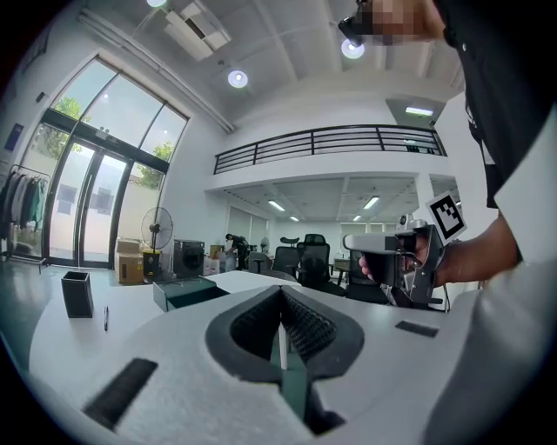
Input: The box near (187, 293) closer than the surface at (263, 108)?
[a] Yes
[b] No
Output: [a] Yes
